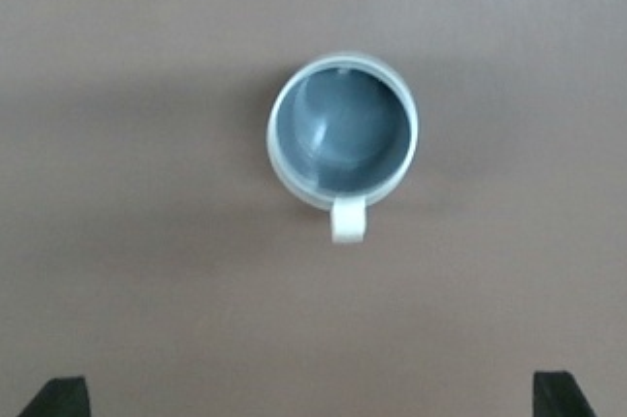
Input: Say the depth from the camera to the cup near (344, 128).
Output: Approx. 0.487 m
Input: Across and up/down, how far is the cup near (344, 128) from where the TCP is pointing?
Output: 0.003 m to the right, then 0.012 m up
